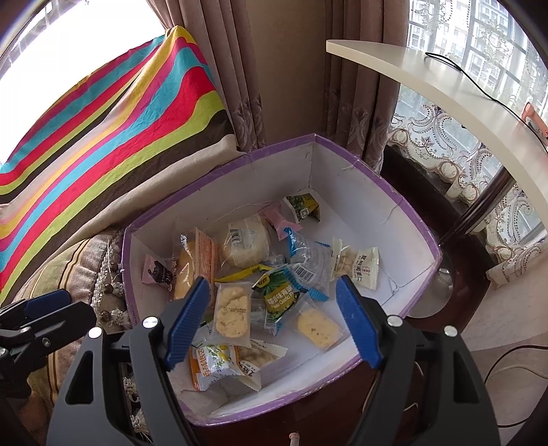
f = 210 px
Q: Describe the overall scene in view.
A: A black two-fingered gripper hangs over an open, many-sided container holding assorted small wrapped packets. A brightly striped cloth lies to the left, and dark curtains hang behind. On the right there is a pale tabletop with a black cable on it, next to a window with lace fabric.
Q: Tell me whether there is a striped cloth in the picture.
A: Yes, there is.
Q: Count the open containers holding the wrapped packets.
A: One.
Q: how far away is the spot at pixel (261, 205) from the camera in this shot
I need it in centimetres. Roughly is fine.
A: 35 cm
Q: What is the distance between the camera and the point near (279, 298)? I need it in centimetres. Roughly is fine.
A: 24 cm
